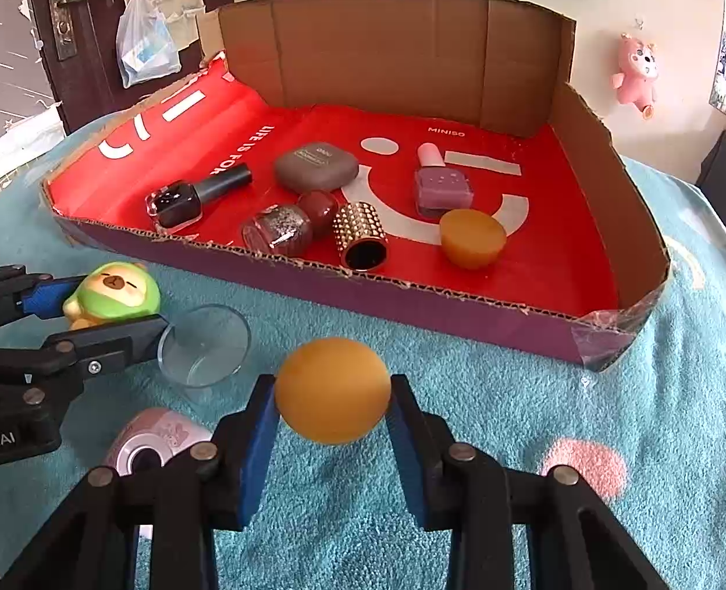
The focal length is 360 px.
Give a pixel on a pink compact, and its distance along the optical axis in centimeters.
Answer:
(150,447), 10.1 centimeters

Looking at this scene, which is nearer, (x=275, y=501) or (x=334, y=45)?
(x=275, y=501)

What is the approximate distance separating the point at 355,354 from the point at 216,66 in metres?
0.36

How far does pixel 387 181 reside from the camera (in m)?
0.24

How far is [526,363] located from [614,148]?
12.5cm

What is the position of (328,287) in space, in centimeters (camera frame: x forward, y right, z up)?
(14.9, -1.4, 0.3)

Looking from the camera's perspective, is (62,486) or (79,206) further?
(79,206)

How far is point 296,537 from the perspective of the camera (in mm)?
104

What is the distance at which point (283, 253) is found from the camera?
6.76 inches

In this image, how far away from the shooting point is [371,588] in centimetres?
9.1

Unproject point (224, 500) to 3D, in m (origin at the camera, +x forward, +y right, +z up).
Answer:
(0.061, -0.028, -0.043)

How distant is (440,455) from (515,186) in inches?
9.06

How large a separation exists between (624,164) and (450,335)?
126mm

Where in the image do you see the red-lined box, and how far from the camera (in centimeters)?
[447,304], 12.9 centimeters

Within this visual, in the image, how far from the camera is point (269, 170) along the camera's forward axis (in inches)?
10.00

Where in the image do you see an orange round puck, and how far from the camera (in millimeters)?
[331,388], 109 millimeters

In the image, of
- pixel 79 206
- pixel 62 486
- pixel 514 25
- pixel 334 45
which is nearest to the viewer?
pixel 62 486

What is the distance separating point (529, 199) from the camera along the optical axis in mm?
233

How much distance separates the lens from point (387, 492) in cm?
11.6

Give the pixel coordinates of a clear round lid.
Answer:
(205, 336)

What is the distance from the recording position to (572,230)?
0.622ft
